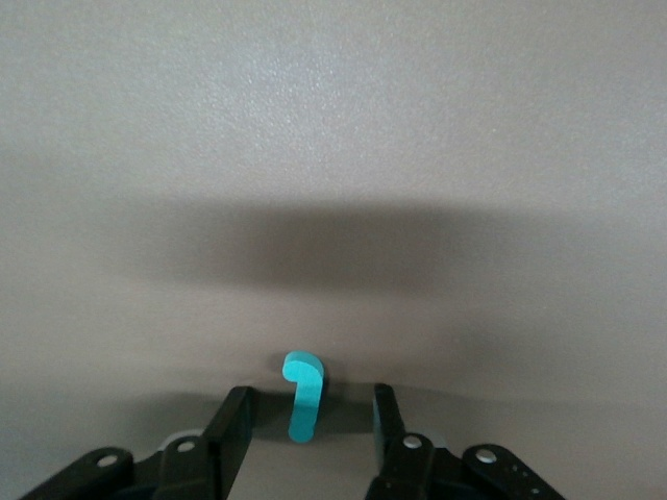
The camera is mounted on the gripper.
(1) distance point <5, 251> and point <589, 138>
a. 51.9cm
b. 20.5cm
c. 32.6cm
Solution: b. 20.5cm
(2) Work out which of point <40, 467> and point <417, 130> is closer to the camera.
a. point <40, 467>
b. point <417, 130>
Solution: b. point <417, 130>
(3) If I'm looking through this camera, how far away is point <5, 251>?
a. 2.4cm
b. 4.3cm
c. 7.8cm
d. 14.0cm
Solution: d. 14.0cm
